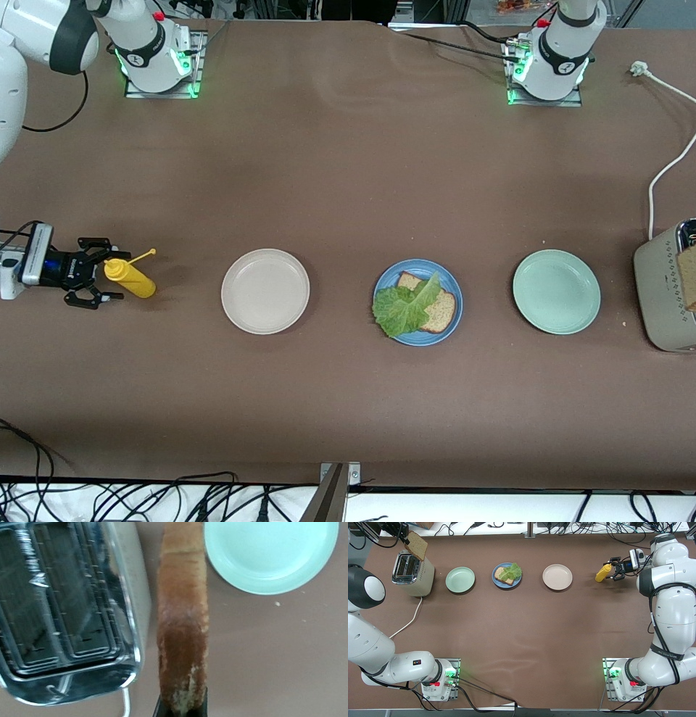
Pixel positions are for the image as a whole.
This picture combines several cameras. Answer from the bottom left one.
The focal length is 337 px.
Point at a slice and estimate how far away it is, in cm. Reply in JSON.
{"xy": [182, 593], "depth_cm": 12.5}
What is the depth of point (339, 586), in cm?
55.2
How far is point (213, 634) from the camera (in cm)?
55.5
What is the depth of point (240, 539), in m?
0.505
